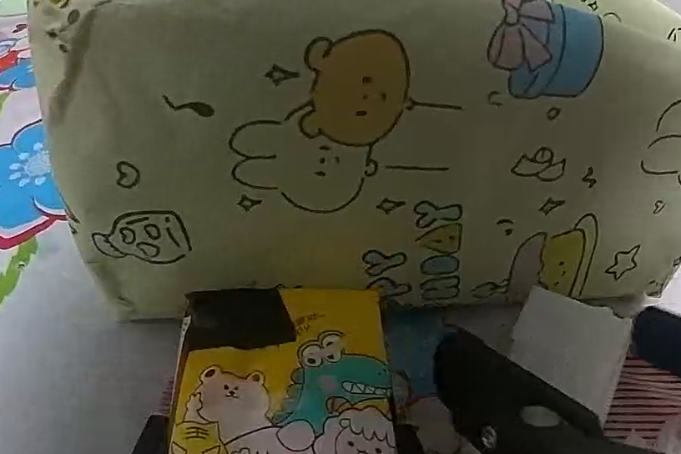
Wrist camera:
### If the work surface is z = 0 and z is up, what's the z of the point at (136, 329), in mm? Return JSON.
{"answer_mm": 0}

